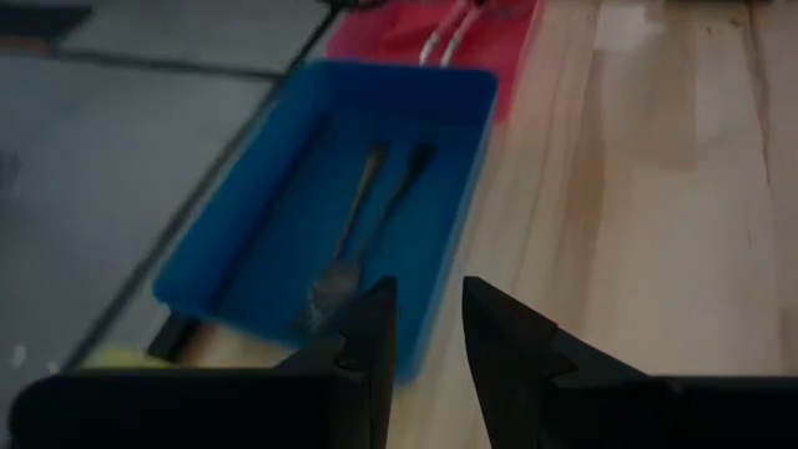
(1) Need the left-right offset of the blue tray located at column 253, row 253 wrt the fingertips. [centimeters] Use signs: + is right.
Solution: -13.7
(2) Along the approach direction, how far is the blue tray located at column 253, row 253 past the fingertips in centimeters?
Solution: 21.8
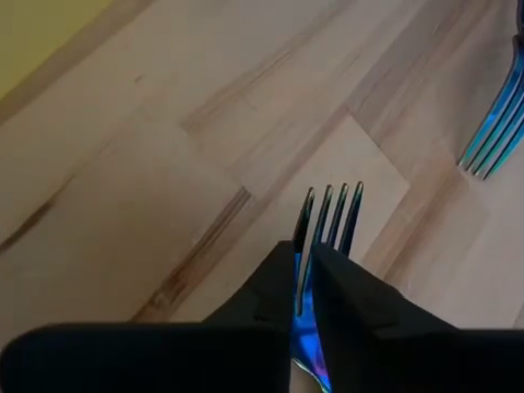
(3) Need the left-right offset of the dark grey fork located at column 521, row 98 wrt the fingertips. [centimeters] Count right as positive.
Solution: 9.8
(4) Along the approach direction, how far is the dark grey fork located at column 521, row 98 past the fingertips in centimeters?
Solution: 6.5
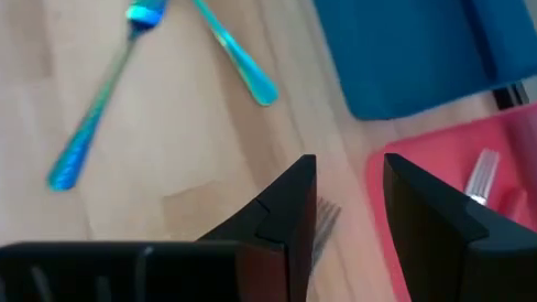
(5) Need the left-right offset of the blue tray located at column 434, row 41 wrt the fingertips. [centimeters] Use signs: + is right.
Solution: 10.7
(6) Along the approach direction, how far is the blue tray located at column 434, row 41 past the fingertips in centimeters?
Solution: 27.4
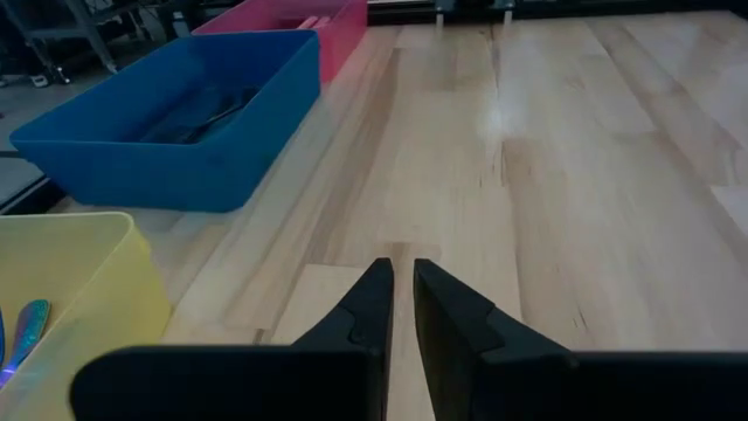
(7) Need the left-right offset of the blue tray located at column 159, row 163 wrt the fingertips. [centimeters] Positive means right.
Solution: -16.5
(8) Along the approach direction, how far is the blue tray located at column 159, row 163 past the fingertips in centimeters?
Solution: 16.7
